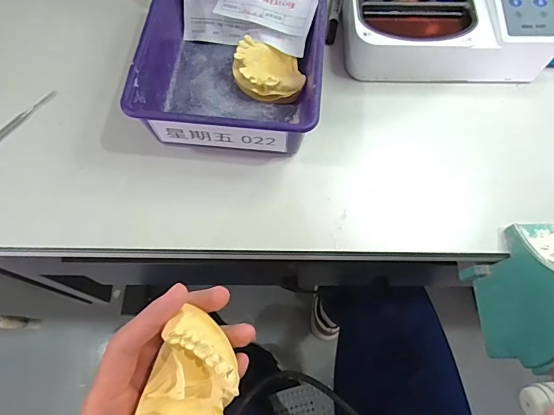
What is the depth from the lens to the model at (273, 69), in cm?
38.9
